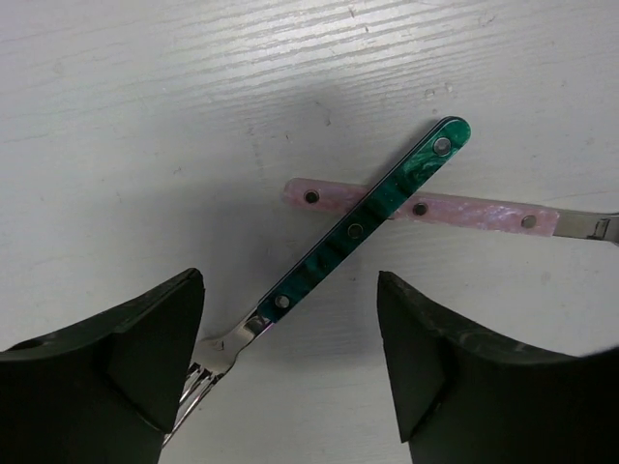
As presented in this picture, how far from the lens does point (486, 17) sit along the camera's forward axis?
0.142 metres

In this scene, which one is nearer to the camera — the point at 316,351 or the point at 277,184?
the point at 277,184

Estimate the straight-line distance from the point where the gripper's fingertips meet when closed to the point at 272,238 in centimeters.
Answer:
3.2

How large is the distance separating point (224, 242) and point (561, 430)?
5.82 inches

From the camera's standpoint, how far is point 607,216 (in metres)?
0.167

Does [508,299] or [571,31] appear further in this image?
[508,299]

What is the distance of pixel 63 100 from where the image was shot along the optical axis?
0.511ft

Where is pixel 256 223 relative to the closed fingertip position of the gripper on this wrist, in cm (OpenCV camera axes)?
(-1.5, -2.2, 2.4)

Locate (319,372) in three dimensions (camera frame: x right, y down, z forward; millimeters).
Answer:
(9, 73, 203)

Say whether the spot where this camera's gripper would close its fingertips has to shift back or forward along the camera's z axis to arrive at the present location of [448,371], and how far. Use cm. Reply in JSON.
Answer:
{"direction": "back", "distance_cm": 7.4}

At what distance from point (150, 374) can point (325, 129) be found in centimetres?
11.1

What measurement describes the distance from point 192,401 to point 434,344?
0.172m

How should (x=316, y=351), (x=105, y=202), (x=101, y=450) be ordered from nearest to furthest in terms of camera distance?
(x=101, y=450) → (x=105, y=202) → (x=316, y=351)

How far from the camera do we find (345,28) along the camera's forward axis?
5.67 inches

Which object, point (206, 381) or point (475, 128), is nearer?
point (475, 128)

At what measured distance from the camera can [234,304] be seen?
0.617 ft

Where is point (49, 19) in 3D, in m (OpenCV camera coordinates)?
(-0.098, -0.084, 0.145)

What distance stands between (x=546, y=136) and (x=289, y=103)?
10.8 cm

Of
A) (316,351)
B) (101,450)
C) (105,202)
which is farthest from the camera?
(316,351)

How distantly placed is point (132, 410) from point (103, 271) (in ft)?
0.368

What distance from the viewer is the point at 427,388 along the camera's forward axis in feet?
0.291

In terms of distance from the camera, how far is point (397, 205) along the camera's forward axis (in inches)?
5.99

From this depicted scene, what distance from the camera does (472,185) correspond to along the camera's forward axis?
0.539ft

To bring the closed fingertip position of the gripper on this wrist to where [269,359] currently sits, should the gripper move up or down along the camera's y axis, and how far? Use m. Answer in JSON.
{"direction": "down", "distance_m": 0.048}

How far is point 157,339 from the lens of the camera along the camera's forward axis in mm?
105

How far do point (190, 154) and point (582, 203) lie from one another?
0.570 feet

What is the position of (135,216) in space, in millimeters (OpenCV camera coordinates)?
(-76, -9, 173)
